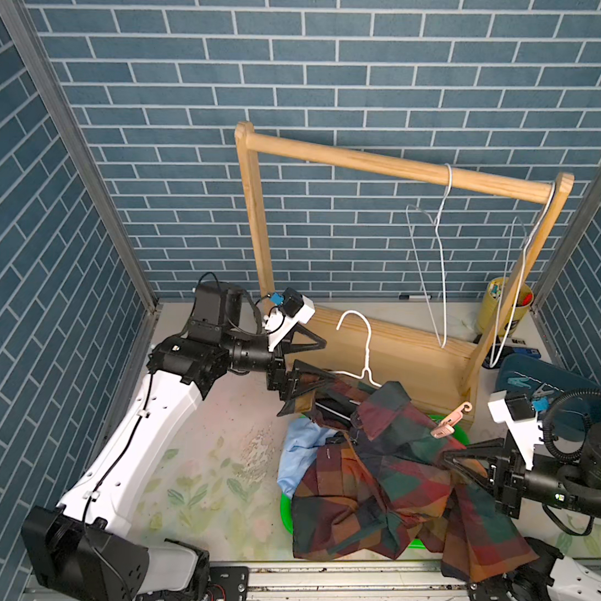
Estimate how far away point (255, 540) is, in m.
0.810
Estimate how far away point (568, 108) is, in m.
0.851
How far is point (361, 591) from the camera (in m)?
0.765
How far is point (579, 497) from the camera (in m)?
0.461
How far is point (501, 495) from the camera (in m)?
0.492
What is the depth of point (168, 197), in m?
1.007
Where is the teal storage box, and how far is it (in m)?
(590, 395), 0.985 m
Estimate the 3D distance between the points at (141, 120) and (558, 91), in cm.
87.2
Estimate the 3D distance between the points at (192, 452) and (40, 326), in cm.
40.9
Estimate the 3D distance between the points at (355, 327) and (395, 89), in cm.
57.8
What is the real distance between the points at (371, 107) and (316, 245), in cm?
37.6
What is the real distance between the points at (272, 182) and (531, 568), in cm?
93.5
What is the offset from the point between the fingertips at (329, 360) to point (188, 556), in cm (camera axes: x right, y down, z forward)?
-22.0, 30.5, -2.4
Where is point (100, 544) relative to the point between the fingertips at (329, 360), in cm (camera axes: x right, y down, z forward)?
-21.7, 15.7, -27.3
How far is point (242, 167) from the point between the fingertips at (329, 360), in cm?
38.3
